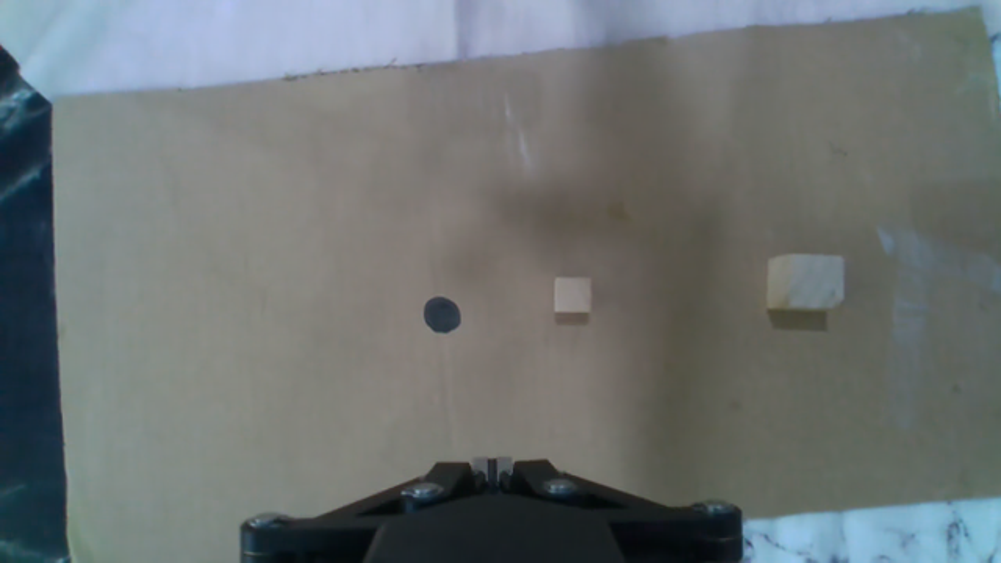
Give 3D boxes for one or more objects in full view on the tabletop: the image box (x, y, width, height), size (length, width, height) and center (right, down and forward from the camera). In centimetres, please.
1. wooden cube: [766, 255, 79, 56]; [3.2, 3.1, 3.3]; [17.3, 0.2, 40.5] cm

